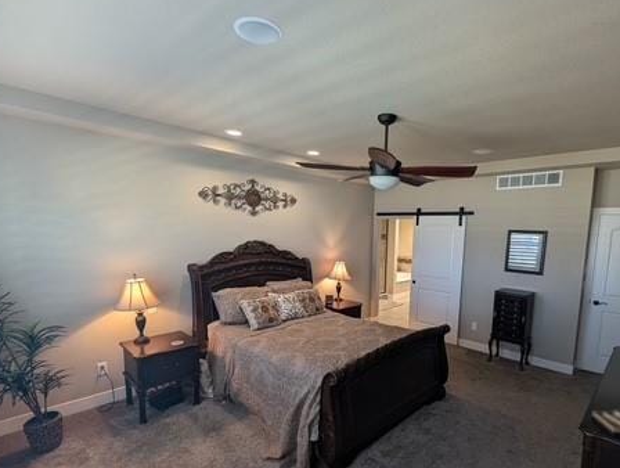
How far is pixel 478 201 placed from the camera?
4.80 m

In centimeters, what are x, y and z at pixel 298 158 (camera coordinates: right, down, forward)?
(-10, -93, 472)

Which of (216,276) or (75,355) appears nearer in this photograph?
(75,355)

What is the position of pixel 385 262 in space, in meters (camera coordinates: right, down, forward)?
(1.90, 0.72, 8.49)

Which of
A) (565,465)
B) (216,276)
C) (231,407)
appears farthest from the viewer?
(216,276)

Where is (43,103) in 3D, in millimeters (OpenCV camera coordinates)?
(-1901, -924, 3021)

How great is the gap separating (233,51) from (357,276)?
172 inches

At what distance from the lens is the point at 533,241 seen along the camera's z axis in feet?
13.9

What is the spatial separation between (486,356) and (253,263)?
3.35m

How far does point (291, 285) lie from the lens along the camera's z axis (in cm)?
450

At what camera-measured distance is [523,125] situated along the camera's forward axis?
2.88 metres

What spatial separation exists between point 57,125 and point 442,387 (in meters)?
4.12

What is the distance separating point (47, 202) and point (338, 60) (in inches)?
105

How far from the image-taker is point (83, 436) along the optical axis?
9.75 feet

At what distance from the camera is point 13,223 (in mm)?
3151

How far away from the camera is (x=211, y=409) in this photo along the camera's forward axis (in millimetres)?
3345

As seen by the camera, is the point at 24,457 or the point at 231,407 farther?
the point at 231,407

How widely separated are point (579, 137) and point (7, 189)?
483cm

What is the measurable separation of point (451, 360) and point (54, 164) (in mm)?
4652

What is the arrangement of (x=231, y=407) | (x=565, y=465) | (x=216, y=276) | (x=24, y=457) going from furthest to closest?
(x=216, y=276) → (x=231, y=407) → (x=24, y=457) → (x=565, y=465)

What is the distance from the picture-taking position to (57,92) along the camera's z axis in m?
2.95

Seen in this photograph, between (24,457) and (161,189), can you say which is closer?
(24,457)

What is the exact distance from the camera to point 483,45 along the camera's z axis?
1769 millimetres
